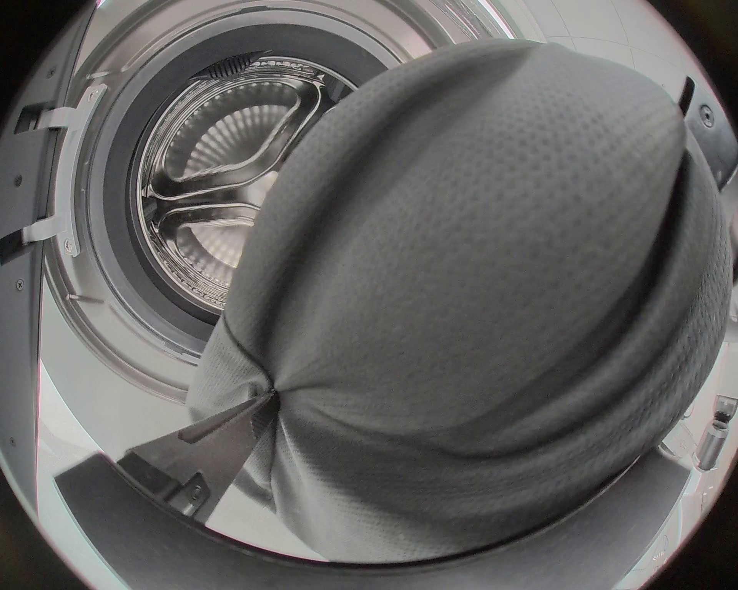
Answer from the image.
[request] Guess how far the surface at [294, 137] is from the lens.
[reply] 12.4 in
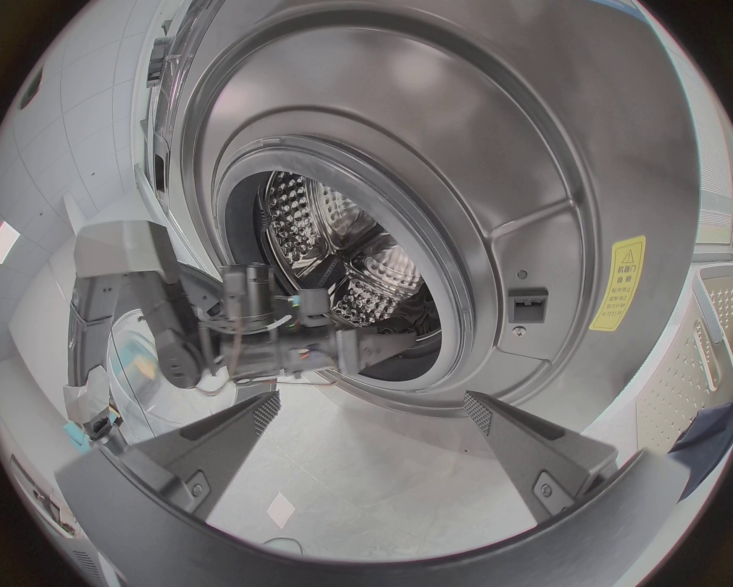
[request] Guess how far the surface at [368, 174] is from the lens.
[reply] 3.5 in
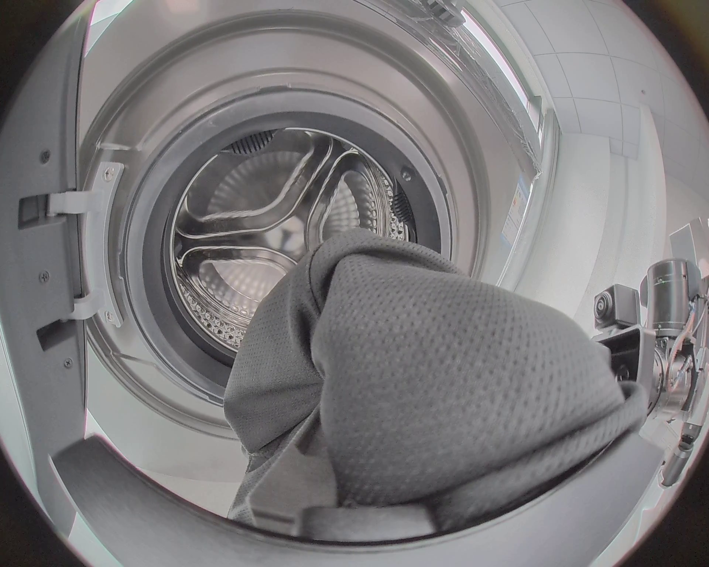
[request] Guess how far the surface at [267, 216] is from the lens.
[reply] 14.2 in
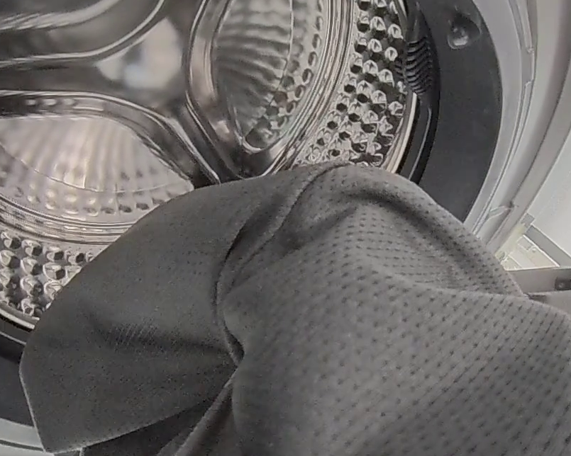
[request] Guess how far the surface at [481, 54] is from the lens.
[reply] 5.3 in
